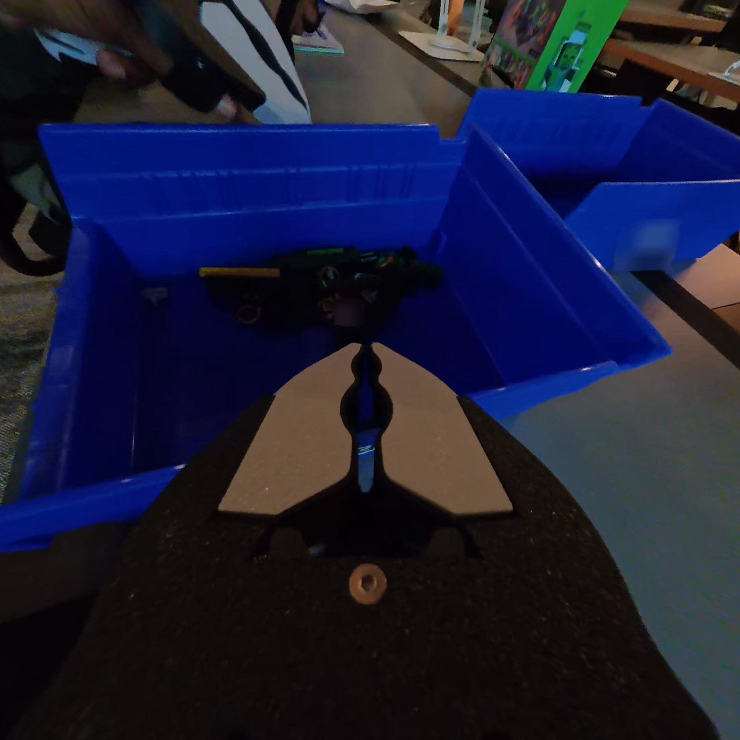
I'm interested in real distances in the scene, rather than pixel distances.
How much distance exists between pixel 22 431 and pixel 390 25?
45.76 inches

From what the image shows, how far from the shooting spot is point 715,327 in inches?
12.56

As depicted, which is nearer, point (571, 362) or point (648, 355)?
point (648, 355)

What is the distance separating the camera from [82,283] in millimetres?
180

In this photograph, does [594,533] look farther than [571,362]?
No

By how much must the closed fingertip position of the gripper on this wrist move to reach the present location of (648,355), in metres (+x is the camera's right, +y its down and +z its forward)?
(0.138, 0.003, 0.009)

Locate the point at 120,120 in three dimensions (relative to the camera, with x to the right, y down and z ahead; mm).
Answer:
(-276, -276, 343)

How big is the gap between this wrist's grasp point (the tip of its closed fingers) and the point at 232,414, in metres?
0.118

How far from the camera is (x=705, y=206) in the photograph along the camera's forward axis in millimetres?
294

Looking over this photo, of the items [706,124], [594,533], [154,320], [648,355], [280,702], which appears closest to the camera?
[280,702]

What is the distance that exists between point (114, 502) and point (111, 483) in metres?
0.013

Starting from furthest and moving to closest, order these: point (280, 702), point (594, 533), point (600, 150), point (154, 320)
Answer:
point (600, 150) > point (154, 320) > point (594, 533) > point (280, 702)

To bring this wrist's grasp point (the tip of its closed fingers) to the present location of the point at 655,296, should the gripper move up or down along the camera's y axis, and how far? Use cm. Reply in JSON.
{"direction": "up", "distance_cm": 6.9}

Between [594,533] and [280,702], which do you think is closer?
[280,702]

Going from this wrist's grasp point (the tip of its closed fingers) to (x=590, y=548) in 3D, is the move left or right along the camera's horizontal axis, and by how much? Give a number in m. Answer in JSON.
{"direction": "right", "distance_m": 0.043}

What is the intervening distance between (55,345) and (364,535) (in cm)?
19.2

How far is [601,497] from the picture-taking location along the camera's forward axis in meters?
0.206

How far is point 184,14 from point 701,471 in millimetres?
408

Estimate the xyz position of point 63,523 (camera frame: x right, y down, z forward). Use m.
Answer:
(-0.119, 0.060, 0.121)

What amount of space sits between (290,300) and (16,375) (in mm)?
1168

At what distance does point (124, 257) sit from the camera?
0.232 metres

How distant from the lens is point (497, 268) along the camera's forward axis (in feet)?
0.775

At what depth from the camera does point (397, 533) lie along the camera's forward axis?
18.0cm

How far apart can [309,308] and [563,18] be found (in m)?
0.566

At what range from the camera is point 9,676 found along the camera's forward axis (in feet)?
0.401

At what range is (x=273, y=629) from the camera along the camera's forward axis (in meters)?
0.044

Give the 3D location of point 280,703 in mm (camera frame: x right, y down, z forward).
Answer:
(-11, 41, 38)
